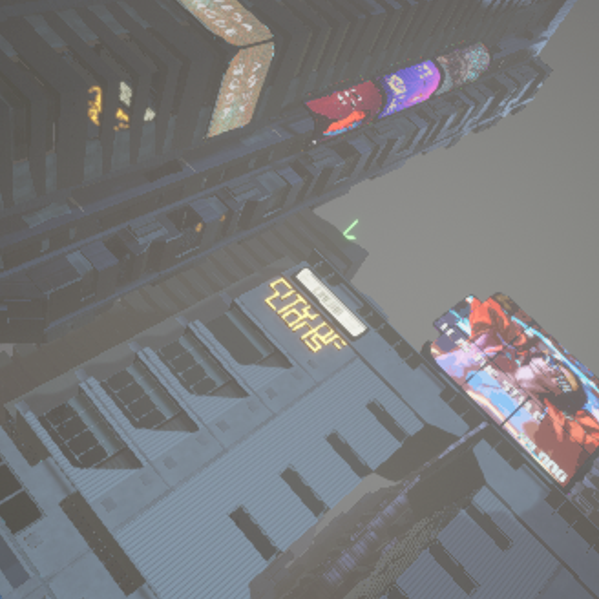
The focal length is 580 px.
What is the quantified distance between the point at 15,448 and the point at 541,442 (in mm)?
49742

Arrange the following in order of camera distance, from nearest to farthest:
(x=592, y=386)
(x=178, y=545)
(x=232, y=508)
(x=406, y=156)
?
(x=178, y=545) < (x=232, y=508) < (x=592, y=386) < (x=406, y=156)

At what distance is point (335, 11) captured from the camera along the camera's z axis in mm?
62833

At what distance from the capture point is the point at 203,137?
2267 inches

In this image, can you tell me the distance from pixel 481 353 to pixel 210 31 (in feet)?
134

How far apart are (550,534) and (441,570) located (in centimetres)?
1281

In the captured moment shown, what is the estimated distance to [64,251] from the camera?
4751 cm

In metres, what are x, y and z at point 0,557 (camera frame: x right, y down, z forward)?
(-20.47, 17.66, 35.37)

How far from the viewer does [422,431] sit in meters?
58.5

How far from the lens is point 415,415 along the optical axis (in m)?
57.4

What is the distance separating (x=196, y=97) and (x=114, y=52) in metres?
8.16

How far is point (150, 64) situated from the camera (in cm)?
4815

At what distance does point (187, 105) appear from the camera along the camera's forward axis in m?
52.3

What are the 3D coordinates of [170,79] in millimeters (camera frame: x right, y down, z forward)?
(-10509, -16940, 48630)

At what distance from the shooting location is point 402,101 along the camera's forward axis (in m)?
79.1

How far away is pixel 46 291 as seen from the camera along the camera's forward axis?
1758 inches

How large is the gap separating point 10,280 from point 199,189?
20.8m

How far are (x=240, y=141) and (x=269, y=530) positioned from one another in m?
37.5

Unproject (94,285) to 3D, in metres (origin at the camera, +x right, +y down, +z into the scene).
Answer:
(-17.90, -1.09, 49.43)

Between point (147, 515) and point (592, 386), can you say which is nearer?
point (147, 515)

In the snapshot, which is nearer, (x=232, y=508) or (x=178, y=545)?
(x=178, y=545)

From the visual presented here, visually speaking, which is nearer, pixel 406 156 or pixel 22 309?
pixel 22 309

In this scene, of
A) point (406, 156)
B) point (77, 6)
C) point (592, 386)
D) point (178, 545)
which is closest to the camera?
point (178, 545)
